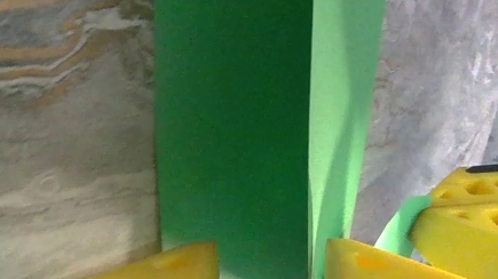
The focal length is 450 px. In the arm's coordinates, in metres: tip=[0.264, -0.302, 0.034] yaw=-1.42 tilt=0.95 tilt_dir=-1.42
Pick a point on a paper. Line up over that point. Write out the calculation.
Paper: pixel (236, 49)
Going straight down, the gripper lands at: (242, 249)
Gap right in the picture ~ 0.004 m
Gap up in the picture ~ 0.044 m
Picture right, in the arm's axes = (cos(yaw), sin(yaw)) = (cos(-1.42), sin(-1.42)) = (0.150, -0.989)
Picture up, in the arm's axes = (-sin(yaw), cos(yaw)) = (0.989, 0.150)
Move = gap right * picture right + gap up * picture up = 0.004 * (0.150, -0.989) + 0.044 * (0.989, 0.150) = (0.044, 0.003) m
Target = tip + move = (0.264, -0.302) + (0.044, 0.003) = (0.308, -0.299) m
Length of the move = sqrt(0.044**2 + 0.003**2) = 0.044 m
Lined up to begin with (within 0.02 m)? 0.044 >= 0.02, so no
